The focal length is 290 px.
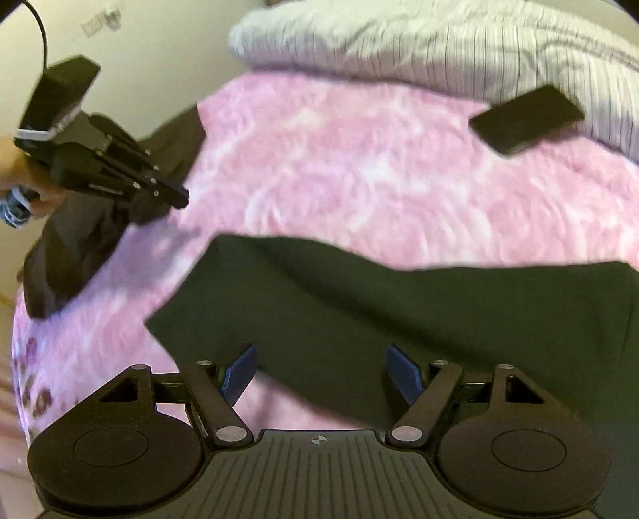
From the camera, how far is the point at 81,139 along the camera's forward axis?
145 mm

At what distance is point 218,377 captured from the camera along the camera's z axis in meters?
0.090

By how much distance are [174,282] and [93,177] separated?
0.347 feet

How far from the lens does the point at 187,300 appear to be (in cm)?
21.0

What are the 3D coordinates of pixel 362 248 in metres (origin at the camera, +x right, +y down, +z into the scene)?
(0.031, -0.020, 0.194)

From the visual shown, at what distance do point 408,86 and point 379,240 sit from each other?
227 mm

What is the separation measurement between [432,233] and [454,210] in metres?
0.027

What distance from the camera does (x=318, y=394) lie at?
156 mm

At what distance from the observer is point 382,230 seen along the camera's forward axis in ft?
0.650

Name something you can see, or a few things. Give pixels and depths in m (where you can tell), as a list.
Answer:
- grey bedding (439,48)
- dark shirt (399,319): 0.159 m

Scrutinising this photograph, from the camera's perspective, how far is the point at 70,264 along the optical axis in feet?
0.931

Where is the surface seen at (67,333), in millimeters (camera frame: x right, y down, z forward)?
(-260, 58, 232)

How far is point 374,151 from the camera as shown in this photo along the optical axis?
0.241 metres

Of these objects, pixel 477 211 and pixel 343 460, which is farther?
pixel 477 211

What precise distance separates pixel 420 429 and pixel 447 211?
0.170m

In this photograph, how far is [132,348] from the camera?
0.660ft

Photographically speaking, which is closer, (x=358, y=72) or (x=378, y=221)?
(x=378, y=221)

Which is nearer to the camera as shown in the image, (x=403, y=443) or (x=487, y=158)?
(x=403, y=443)
